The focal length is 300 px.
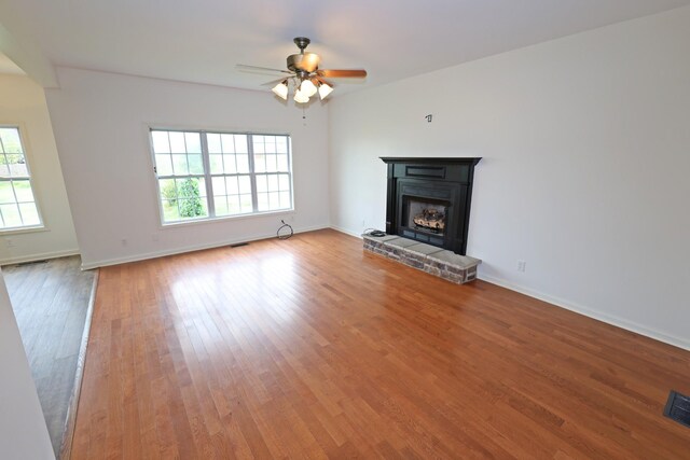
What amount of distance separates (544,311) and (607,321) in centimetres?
51

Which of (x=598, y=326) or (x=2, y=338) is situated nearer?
(x=2, y=338)

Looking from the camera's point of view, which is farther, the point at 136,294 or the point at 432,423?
the point at 136,294

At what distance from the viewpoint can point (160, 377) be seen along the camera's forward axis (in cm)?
221

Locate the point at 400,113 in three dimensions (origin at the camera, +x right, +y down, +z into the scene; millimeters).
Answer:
(849, -1781, 4637)

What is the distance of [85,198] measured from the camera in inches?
164

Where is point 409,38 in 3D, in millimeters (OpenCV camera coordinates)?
(620, -1854, 2930)

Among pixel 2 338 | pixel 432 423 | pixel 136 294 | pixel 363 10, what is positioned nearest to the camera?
pixel 2 338

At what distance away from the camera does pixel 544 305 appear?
3246 millimetres

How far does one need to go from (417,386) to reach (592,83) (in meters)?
3.08

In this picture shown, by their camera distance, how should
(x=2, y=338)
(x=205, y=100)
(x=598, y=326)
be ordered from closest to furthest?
(x=2, y=338)
(x=598, y=326)
(x=205, y=100)

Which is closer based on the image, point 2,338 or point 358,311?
point 2,338

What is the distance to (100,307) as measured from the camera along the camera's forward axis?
3.22 metres

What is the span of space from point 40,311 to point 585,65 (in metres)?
5.93

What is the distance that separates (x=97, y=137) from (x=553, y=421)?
5.70 metres

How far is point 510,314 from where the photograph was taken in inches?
121

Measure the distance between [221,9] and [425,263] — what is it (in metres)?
3.43

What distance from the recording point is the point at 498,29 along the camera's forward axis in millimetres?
2736

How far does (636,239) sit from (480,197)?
151cm

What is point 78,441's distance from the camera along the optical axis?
67.7 inches

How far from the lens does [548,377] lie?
2.20 metres

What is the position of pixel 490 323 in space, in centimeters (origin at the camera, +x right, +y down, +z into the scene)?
(138, 89, 289)

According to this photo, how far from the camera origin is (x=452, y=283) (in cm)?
375
